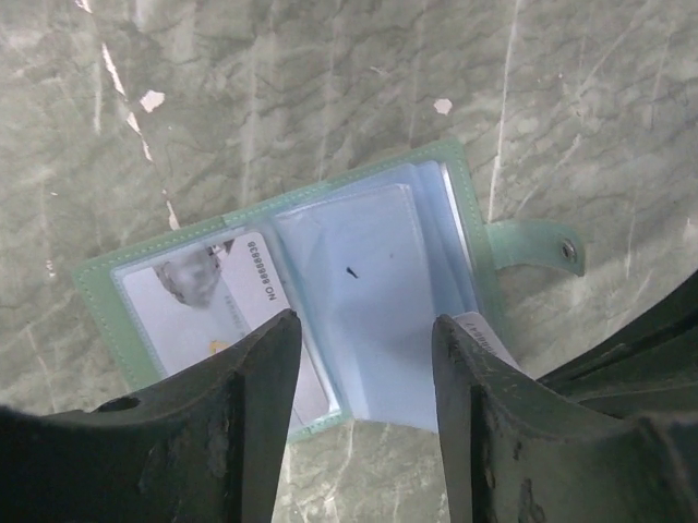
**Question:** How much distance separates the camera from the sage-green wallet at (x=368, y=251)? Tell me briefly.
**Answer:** About 19.8 cm.

